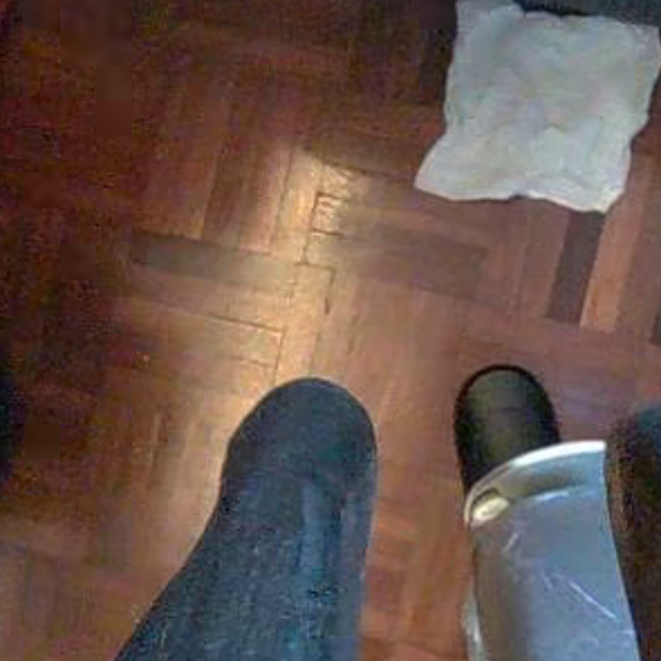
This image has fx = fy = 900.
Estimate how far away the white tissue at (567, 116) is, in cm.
63.9
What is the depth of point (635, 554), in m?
0.095
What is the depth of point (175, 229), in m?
0.673
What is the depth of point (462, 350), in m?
0.662
